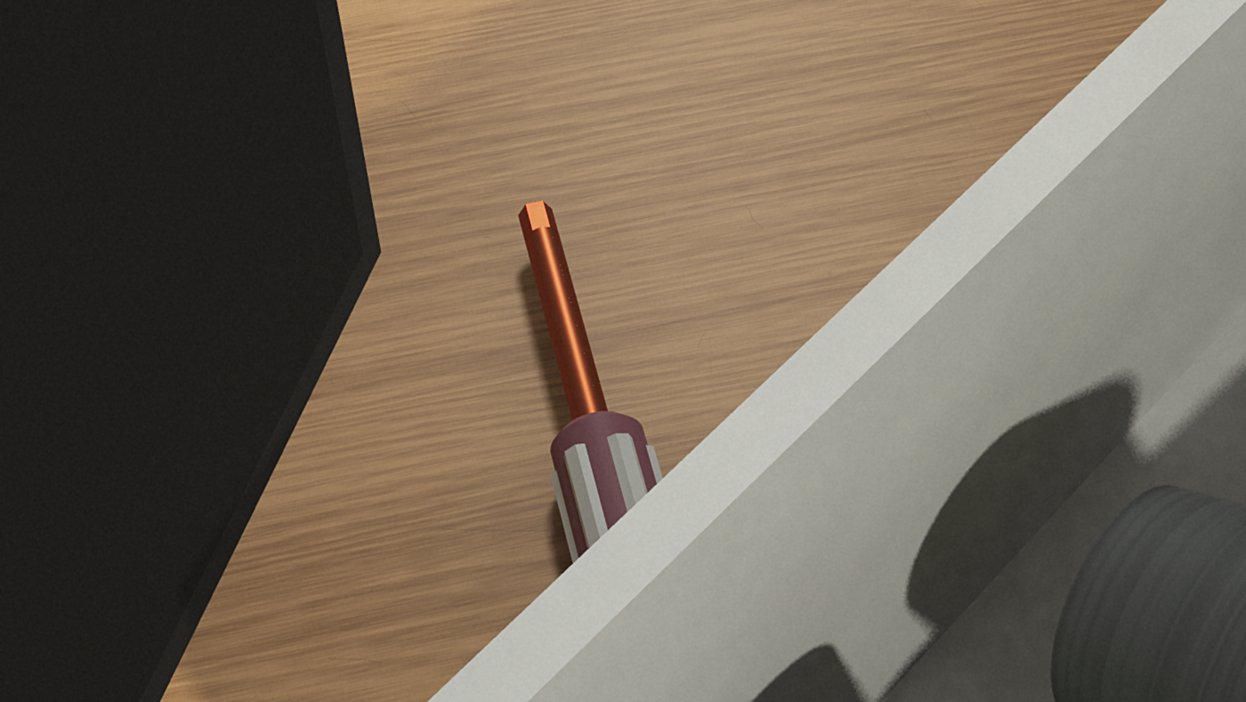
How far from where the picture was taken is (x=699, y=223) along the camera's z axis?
60.0 centimetres

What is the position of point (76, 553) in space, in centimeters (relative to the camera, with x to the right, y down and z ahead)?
(-9.3, 3.4, 36.1)

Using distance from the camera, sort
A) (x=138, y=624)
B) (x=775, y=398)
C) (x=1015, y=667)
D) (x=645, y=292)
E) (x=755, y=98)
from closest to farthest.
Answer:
(x=775, y=398)
(x=138, y=624)
(x=1015, y=667)
(x=645, y=292)
(x=755, y=98)

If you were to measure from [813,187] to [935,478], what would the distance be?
186 millimetres

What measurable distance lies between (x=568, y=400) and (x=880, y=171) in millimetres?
125

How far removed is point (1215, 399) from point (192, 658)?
0.272 meters

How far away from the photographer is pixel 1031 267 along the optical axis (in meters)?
0.404

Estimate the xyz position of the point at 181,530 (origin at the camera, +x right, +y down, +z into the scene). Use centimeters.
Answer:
(-8.4, 3.4, 40.5)

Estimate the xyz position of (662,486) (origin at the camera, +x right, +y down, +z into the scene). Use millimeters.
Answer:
(7, 22, 351)

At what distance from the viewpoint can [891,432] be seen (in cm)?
39.4

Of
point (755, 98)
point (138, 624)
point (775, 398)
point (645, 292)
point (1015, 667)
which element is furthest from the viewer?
point (755, 98)

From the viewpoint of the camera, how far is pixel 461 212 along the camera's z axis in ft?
1.981

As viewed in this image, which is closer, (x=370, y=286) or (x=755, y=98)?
(x=370, y=286)

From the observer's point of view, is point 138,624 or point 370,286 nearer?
point 138,624

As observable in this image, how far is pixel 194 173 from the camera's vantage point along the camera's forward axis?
37.0 centimetres

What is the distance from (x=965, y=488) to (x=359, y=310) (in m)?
0.197

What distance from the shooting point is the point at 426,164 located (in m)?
0.614

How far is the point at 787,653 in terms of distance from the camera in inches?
16.72

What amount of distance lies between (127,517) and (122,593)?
0.052 feet

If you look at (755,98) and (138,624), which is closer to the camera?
(138,624)

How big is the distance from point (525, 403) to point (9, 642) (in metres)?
0.235

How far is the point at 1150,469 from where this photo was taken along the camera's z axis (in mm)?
547

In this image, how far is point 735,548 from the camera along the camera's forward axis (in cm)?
36.3
